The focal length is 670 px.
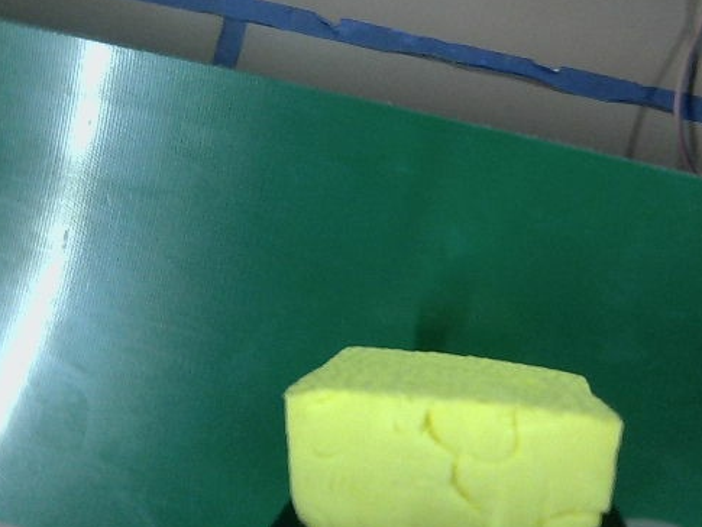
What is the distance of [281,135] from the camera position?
7.84 inches

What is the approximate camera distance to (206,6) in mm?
270

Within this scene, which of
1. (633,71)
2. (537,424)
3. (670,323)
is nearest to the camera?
(537,424)

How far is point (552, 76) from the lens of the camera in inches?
10.07

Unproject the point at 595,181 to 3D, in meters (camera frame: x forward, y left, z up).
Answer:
(0.188, -0.070, 0.023)

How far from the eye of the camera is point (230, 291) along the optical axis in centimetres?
20.3

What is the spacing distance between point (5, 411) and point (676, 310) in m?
0.202

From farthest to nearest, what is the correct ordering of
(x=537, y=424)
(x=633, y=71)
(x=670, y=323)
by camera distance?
(x=633, y=71)
(x=670, y=323)
(x=537, y=424)

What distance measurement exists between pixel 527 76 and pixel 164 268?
0.507 feet

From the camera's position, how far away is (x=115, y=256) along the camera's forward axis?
8.15 inches

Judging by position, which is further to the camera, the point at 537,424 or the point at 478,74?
the point at 478,74

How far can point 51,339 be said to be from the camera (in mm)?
210

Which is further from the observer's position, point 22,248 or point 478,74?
point 478,74

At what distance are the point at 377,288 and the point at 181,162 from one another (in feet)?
0.229

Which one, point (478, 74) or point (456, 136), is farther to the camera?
point (478, 74)

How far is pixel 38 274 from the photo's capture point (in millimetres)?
209

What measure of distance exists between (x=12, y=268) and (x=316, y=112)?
104 mm

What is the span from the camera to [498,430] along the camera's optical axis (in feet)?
0.394

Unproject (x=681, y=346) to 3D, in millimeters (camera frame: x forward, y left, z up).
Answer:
(189, -95, -24)

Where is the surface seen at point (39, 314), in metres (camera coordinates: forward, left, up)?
(0.210, 0.094, -0.015)

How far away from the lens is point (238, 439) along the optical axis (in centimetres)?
20.5

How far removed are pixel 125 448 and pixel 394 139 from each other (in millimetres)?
123
